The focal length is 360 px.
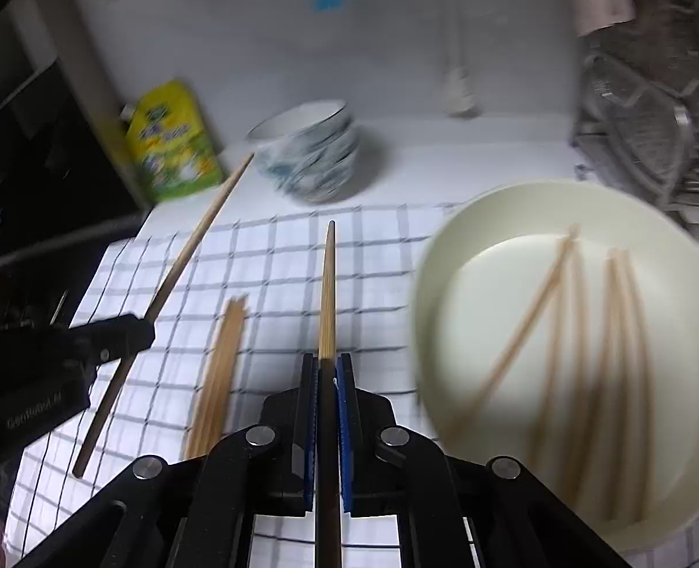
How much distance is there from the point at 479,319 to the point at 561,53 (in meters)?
0.399

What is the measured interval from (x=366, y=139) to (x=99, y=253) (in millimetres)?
445

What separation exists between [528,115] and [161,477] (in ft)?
1.811

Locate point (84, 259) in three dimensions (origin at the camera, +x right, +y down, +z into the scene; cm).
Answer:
(-42.7, -4.0, 46.0)

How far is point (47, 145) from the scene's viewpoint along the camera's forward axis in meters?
0.363

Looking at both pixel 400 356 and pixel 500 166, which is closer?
pixel 400 356

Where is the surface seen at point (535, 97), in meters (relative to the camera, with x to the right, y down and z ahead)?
(0.269, -0.262, 0.406)

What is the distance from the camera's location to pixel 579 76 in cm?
35.7

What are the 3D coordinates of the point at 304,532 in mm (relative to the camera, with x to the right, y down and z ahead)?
(-28, 173, 203)

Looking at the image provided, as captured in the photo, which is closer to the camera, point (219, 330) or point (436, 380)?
point (436, 380)

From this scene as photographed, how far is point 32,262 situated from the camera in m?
0.505

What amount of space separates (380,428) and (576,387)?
0.208m

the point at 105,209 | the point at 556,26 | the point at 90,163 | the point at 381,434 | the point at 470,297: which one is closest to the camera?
the point at 381,434

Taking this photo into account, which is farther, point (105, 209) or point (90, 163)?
point (105, 209)

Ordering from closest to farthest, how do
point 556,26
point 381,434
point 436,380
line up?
point 381,434, point 436,380, point 556,26

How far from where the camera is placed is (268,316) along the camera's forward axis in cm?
32.8

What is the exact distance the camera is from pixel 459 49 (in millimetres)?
367

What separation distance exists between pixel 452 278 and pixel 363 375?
108 mm

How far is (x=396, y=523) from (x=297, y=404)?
6.87 inches

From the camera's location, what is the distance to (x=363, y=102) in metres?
0.437

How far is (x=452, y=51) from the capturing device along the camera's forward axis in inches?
14.47

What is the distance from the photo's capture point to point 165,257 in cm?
39.8

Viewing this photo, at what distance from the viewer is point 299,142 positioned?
1.103ft
